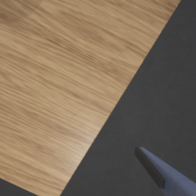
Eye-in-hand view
Tell me how far into the scene the spot at <147, 104> sits, measured from the camera. Report lengths in centimeters.
120.7 cm

Tell me how far into the scene the spot at <158, 2> sits, measured from the camera. Report lengths in centimeters.
33.4 cm

Tell me how far into the scene the spot at <121, 71> sits, measured from the camera. Report lengths in centimeters.
34.9 cm

Tell me how far into the scene the spot at <1, 113> sits, measured from the camera. Report lengths in centimeters.
31.6 cm

Tell me how far into the scene the spot at <171, 111> sits, measured from the camera. Report lengths in centimeters.
125.2 cm

